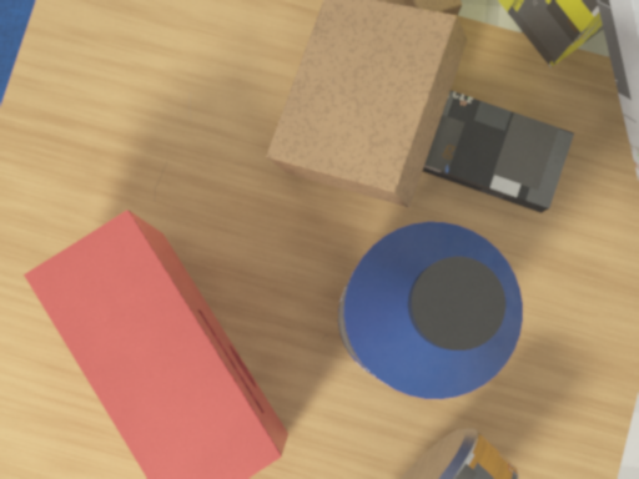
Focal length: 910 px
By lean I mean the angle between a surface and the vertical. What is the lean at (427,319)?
roughly 90°
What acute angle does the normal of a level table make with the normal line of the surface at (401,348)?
roughly 62°
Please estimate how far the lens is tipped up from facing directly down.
roughly 6°
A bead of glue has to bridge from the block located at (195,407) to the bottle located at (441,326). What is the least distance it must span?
roughly 50 mm
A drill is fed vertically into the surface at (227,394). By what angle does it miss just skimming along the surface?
roughly 90°
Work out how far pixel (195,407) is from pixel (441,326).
roughly 148 mm
